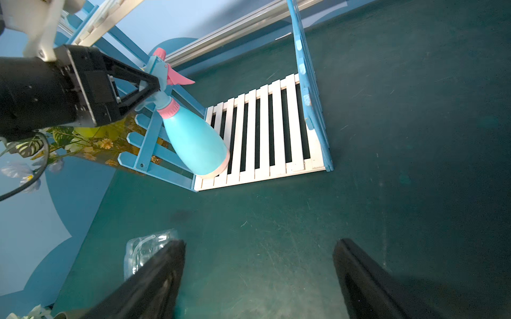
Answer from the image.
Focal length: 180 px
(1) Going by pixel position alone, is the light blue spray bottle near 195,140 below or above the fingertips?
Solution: The light blue spray bottle near 195,140 appears above the fingertips in the photo.
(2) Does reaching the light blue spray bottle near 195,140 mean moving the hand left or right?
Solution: Pretty sure it's left.
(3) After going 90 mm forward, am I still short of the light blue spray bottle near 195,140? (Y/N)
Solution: Y
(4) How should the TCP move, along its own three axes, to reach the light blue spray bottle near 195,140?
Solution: Move the gripper 106 mm to the left, 36 mm down and 223 mm forward.
